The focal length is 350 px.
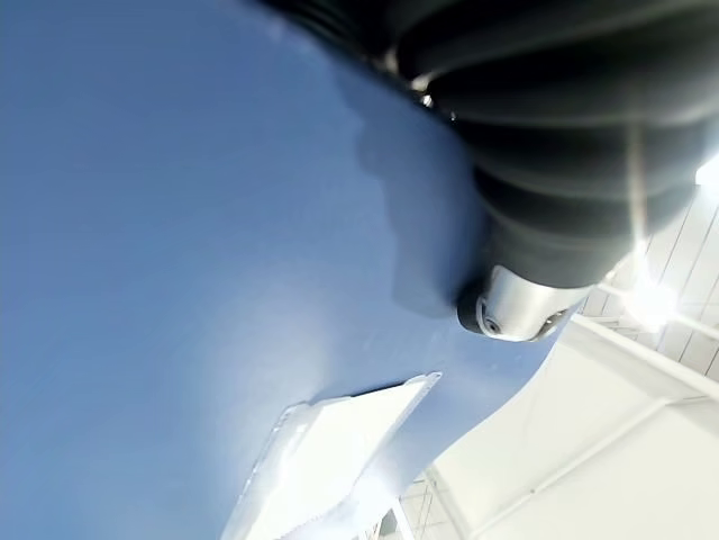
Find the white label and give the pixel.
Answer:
(336,433)

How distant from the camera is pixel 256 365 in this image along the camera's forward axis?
3.38 inches

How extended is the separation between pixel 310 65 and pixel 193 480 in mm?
111

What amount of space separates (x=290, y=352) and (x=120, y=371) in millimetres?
35

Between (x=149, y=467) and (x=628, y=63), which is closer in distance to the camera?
(x=628, y=63)

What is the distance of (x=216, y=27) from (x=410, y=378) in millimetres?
110

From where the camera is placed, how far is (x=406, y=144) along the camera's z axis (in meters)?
0.072

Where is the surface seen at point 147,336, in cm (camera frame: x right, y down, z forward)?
(-4.2, 0.9, 6.7)

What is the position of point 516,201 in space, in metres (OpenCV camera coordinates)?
(0.032, -0.019, 0.075)

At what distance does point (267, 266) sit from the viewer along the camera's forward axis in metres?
0.071

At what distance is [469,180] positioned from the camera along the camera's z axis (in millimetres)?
88

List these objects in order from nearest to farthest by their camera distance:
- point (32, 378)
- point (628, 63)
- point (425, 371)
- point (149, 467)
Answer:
1. point (628, 63)
2. point (32, 378)
3. point (149, 467)
4. point (425, 371)

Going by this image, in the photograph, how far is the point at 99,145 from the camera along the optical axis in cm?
4.9

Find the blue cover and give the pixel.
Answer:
(169, 246)

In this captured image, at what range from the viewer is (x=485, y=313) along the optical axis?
10.8cm

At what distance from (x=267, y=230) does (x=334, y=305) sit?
0.028 m

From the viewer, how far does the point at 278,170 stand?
0.199 ft

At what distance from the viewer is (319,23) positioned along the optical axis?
0.056m

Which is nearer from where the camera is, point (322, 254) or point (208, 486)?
point (322, 254)
